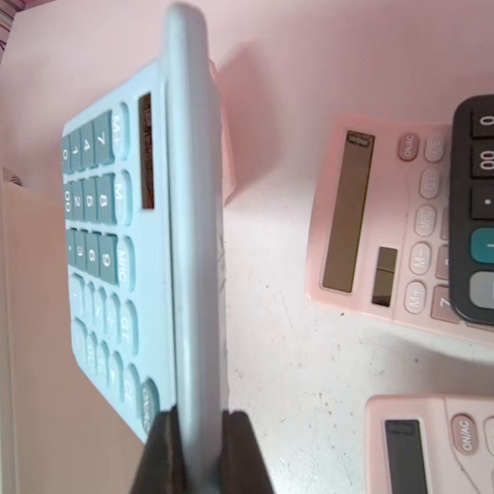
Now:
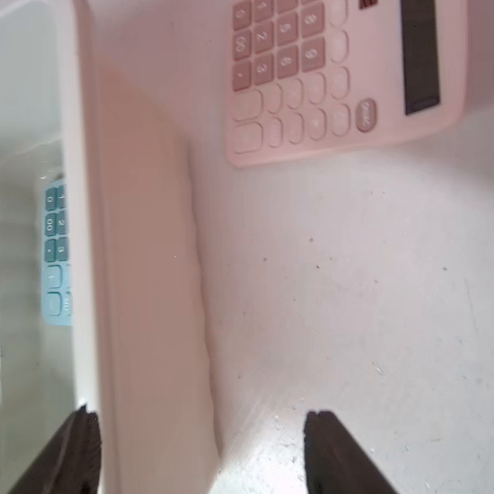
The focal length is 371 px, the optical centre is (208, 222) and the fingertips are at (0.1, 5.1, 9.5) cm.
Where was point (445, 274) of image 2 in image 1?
[268, 290]
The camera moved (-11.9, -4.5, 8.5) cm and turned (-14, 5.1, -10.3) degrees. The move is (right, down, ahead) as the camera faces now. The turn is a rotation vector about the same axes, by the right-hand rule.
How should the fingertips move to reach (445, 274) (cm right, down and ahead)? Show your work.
Match in image 1: (268, 290)
Lens distortion: small
Corrected for the turn = (268, 290) rotated by (14, -5.1, 10.3) degrees = (229, 205)
Shift in x = 229 - 445 = -216 px
Pixels from centre = 229 - 208 = 21 px
Depth = (focal length * move right - pixels from centre * move ahead) / shift = (371 * (-11.9) - 21 * 8.5) / (-216) = (-4414.9 - 178.5) / (-216) = -4593.4 / (-216) = 21.3 cm
Right of the camera: about 13.7 cm
Down from the camera: about 2.8 cm
Offset = (right, down, depth) - fingertips = (13.7, 2.8, 21.3) - (0.1, 5.1, 9.5) = (13.6, -2.3, 11.8) cm
Between the fingers? no
